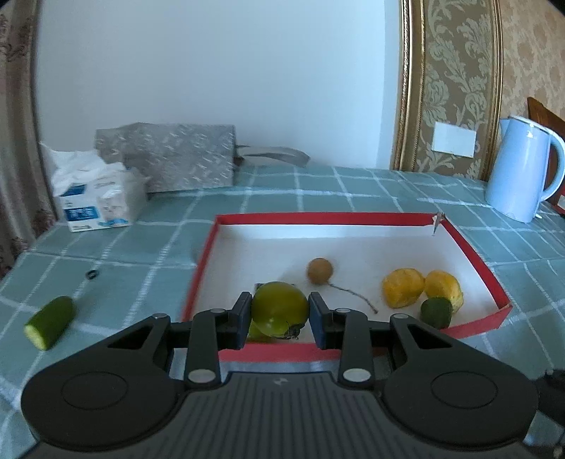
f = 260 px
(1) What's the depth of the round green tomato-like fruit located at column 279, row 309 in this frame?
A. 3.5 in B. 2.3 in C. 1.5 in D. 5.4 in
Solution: D. 5.4 in
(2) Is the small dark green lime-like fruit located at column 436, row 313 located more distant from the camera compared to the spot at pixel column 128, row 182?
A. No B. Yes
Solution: A. No
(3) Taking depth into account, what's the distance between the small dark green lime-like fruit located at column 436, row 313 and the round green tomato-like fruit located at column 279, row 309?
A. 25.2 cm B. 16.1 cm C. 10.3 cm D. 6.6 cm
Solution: B. 16.1 cm
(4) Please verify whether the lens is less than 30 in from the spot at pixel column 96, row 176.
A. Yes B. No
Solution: A. Yes
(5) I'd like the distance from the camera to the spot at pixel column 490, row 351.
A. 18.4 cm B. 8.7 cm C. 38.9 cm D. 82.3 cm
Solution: A. 18.4 cm
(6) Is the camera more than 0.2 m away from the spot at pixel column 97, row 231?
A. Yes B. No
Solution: A. Yes
